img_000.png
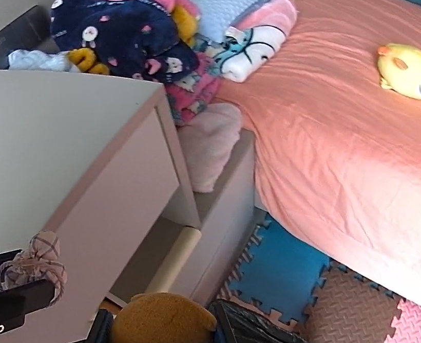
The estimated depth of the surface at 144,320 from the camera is 0.092 meters.
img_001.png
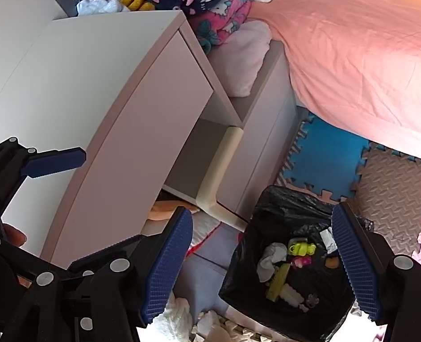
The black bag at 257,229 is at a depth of 0.778 meters.
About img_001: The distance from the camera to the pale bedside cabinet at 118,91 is 0.311 meters.
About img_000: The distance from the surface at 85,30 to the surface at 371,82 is 0.707 meters.
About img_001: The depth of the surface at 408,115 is 0.600 meters.
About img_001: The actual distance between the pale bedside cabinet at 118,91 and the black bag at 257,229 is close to 0.591 meters.
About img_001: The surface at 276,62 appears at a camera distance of 0.649 meters.
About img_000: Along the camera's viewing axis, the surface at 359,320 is 0.806 meters out.
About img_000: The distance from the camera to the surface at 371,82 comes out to 0.763 meters.
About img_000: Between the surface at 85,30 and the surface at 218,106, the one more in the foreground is the surface at 85,30.
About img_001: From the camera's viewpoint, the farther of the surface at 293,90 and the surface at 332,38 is the surface at 293,90.
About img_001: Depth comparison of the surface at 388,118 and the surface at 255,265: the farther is the surface at 255,265.
